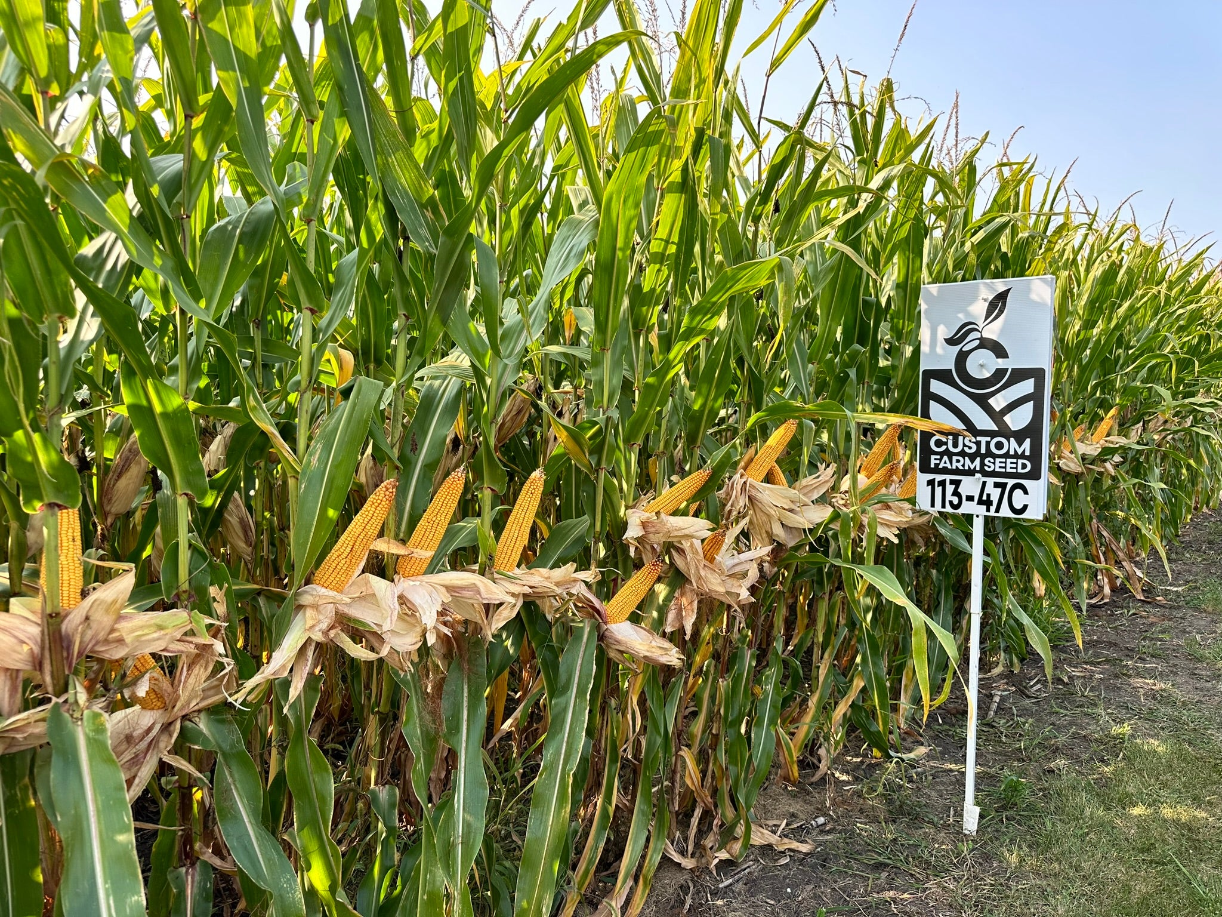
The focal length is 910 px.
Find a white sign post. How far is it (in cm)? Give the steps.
Pixel: (995, 419)
Edges: (971, 830), (990, 283)
Apparent size = √((990 − 971)² + (830 − 283)²) = 547 px
True size ≈ 138.6 cm
Distance = focal length × true size ÷ apparent size = 910 × 138.6 ÷ 547 = 230.6 cm
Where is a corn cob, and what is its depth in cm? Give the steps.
Pixel: (355, 541)
Edges: (324, 588), (395, 480)
Apparent size = √((395 − 324)² + (588 − 480)²) = 129 px
True size ≈ 16.9 cm
Distance = focal length × true size ÷ apparent size = 910 × 16.9 ÷ 129 = 119.2 cm
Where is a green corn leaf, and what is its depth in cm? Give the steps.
Pixel: (620, 256)
Edges: (595, 408), (654, 109)
Apparent size = √((654 − 595)² + (408 − 109)²) = 305 px
True size ≈ 46.4 cm
Distance = focal length × true size ÷ apparent size = 910 × 46.4 ÷ 305 = 138.4 cm
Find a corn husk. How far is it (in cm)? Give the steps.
Pixel: (777, 506)
Edges: (722, 511), (827, 504)
Apparent size = √((827 − 722)² + (511 − 504)²) = 105 px
True size ≈ 21.3 cm
Distance = focal length × true size ÷ apparent size = 910 × 21.3 ÷ 105 = 184.6 cm
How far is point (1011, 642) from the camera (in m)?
3.246
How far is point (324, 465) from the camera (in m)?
1.181
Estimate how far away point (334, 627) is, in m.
1.188
